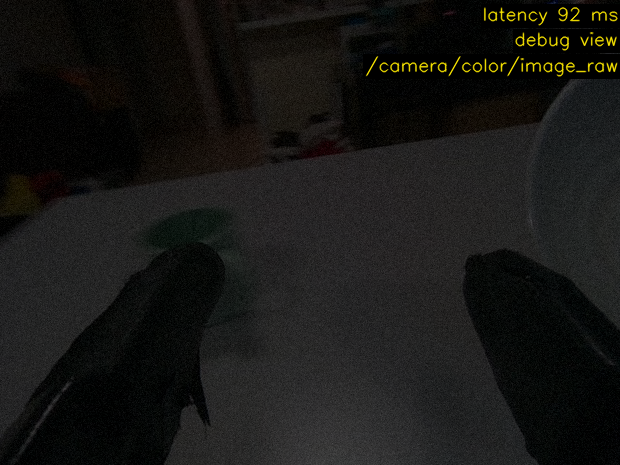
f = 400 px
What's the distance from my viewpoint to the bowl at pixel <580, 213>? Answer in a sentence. Its depth is about 181 millimeters.
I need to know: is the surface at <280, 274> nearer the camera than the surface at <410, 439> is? No.
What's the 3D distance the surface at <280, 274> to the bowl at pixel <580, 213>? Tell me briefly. roughly 258 millimeters
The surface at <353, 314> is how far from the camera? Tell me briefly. Looks like 319 millimeters.
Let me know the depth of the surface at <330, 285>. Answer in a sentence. It's 356 millimeters away.
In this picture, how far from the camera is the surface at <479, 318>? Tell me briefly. Somewhere near 95 millimeters.
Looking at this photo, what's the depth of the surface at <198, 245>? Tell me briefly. Somewhere near 94 millimeters.
